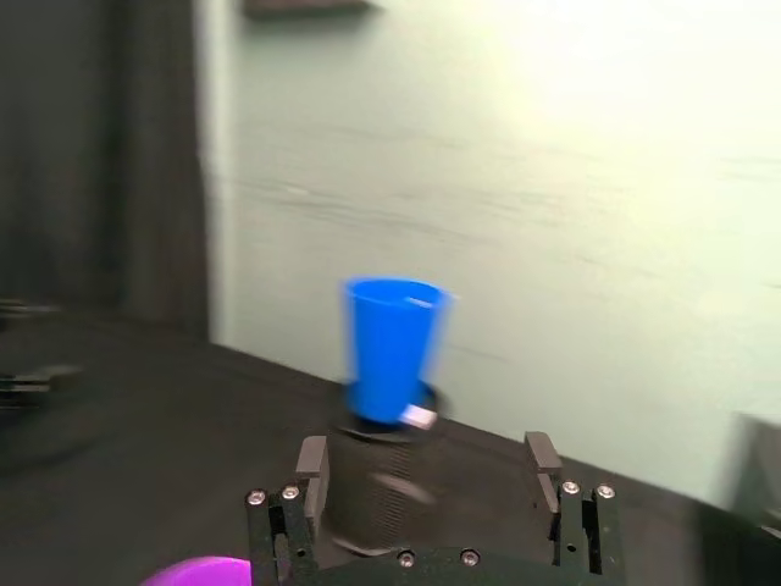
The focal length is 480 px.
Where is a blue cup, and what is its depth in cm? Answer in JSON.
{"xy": [394, 314], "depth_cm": 26.8}
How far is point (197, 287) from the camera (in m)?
0.956
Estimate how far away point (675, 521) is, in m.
0.378
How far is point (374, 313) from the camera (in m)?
0.270
